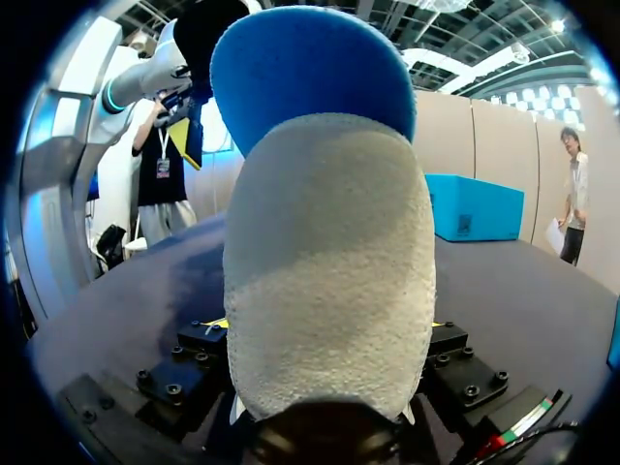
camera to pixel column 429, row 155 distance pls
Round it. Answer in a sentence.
In this image, the depth of pixel column 429, row 155 is roughly 165 cm.
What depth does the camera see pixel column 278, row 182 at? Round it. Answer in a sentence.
Pixel column 278, row 182 appears at a camera distance of 6 cm.
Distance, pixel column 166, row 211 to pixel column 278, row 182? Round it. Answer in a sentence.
The straight-line distance between pixel column 166, row 211 and pixel column 278, row 182 is 142 cm.
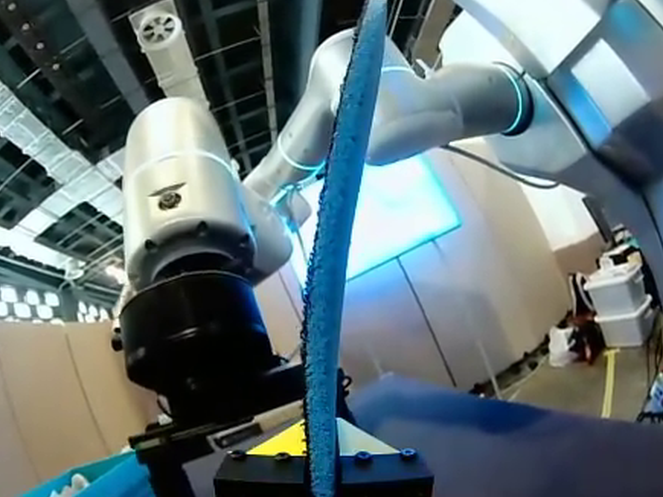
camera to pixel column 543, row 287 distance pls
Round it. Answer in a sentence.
In this image, the depth of pixel column 543, row 287 is roughly 236 cm.
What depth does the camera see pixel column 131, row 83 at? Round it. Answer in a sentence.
Pixel column 131, row 83 appears at a camera distance of 416 cm.
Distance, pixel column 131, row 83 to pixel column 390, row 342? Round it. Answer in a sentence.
The straight-line distance between pixel column 131, row 83 and pixel column 390, row 342 is 553 cm.
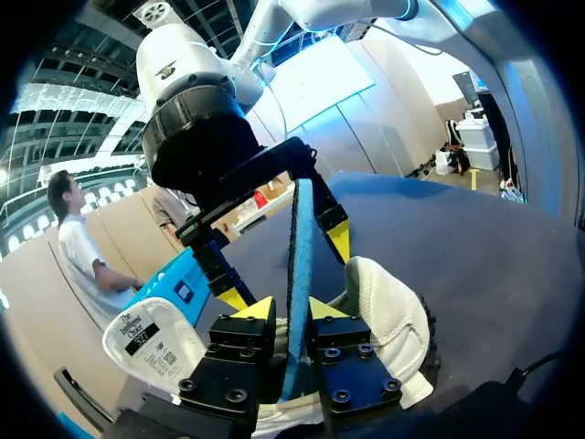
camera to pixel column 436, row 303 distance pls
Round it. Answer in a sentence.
In this image, the depth of pixel column 436, row 303 is roughly 14 cm.
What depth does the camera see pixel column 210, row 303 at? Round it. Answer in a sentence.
Pixel column 210, row 303 appears at a camera distance of 46 cm.
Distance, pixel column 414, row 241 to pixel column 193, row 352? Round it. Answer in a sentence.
The straight-line distance between pixel column 414, row 241 and pixel column 193, row 352 is 30 cm.
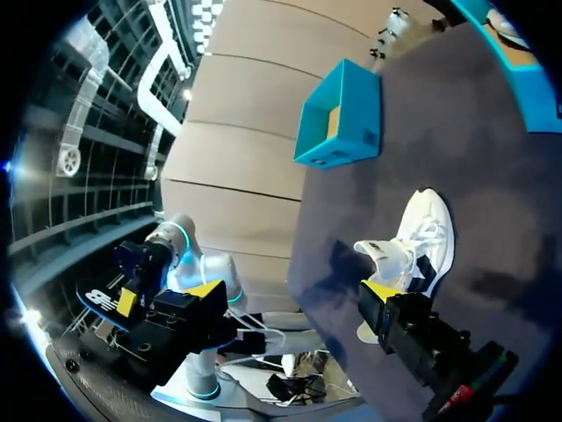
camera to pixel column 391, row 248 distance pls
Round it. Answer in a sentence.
In this image, the depth of pixel column 391, row 248 is roughly 23 cm.
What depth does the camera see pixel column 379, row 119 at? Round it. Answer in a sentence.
Pixel column 379, row 119 appears at a camera distance of 44 cm.
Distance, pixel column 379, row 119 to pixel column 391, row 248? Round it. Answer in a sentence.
The straight-line distance between pixel column 379, row 119 and pixel column 391, row 248 is 41 cm.
